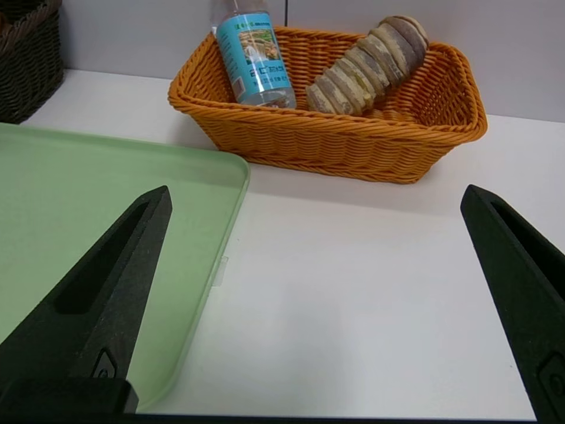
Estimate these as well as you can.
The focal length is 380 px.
[request] If I drew a straight line from the point at x=57, y=75 to the point at x=13, y=108, how long would it be, in cm? Round it. Answer in JSON.
[reply] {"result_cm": 10}
[request] If I drew a straight line from the point at x=522, y=71 to the point at x=138, y=188, how long would it be, in cm? Round it. Answer in JSON.
[reply] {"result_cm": 47}
[request] If I drew a straight line from the point at x=36, y=106 to the point at x=246, y=77, how long would it be, in cm? Round it. Answer in JSON.
[reply] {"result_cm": 29}
[request] Camera-wise, the point at x=522, y=71 or the point at x=138, y=188, which is closer? Answer in JSON.
[reply] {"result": "point at x=138, y=188"}
